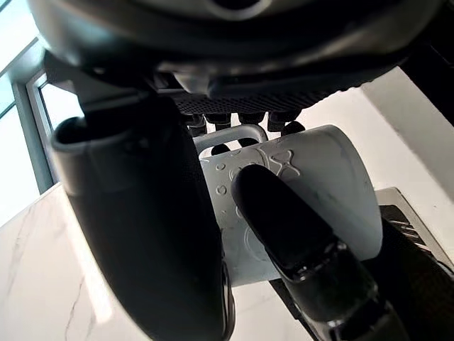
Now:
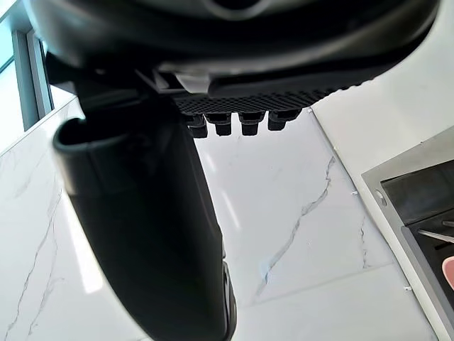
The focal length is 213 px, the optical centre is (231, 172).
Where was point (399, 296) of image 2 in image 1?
hidden
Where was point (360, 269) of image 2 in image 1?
hidden
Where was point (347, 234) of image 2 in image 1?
hidden
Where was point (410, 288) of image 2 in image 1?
hidden
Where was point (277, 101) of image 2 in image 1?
on the gripper
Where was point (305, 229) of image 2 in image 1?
hidden
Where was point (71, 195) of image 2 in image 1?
on the gripper
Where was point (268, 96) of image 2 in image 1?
on the gripper
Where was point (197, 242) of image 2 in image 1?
on the gripper
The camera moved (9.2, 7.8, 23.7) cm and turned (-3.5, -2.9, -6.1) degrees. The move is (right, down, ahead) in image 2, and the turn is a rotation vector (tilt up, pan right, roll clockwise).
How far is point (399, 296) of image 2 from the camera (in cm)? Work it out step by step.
Match in image 1: hidden, so can't triangulate
Depth: about 40.9 cm
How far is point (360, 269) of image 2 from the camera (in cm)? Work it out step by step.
Match in image 1: hidden, so can't triangulate
Depth: about 43.4 cm
